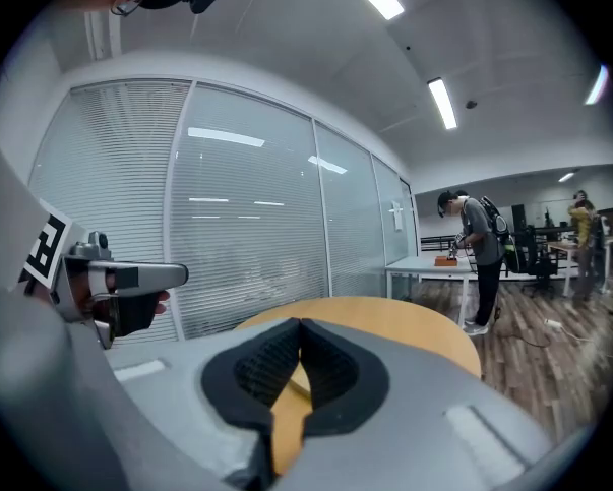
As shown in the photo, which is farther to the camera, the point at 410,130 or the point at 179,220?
the point at 410,130

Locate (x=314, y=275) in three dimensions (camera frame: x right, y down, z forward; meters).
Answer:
(0.065, 0.244, 1.212)

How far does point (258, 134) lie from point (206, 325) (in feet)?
4.38

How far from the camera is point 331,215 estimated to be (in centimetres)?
136.7

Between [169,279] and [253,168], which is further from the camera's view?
[253,168]

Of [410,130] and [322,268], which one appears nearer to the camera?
[322,268]

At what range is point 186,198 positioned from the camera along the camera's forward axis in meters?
0.70

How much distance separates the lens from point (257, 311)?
0.92m

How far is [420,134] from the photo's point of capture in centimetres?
270.8

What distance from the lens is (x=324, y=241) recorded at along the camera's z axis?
129.2cm

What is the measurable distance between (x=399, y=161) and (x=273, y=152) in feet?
10.51

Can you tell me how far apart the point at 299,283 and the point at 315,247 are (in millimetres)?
311

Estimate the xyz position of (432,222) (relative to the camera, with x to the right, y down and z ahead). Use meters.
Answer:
(4.140, -0.747, 4.218)

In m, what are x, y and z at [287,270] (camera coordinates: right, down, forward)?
(-0.135, 0.179, 1.064)

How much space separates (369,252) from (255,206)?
137.2 centimetres

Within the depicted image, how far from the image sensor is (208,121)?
74.6 centimetres

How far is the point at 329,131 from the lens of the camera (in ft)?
4.83

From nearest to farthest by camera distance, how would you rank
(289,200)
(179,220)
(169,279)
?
(169,279)
(179,220)
(289,200)

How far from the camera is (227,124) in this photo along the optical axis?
0.82 meters

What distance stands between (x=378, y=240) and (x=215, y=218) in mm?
1837

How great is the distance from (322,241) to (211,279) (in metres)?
0.87

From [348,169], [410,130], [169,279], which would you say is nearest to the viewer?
[169,279]

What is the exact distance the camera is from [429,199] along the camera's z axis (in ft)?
13.34
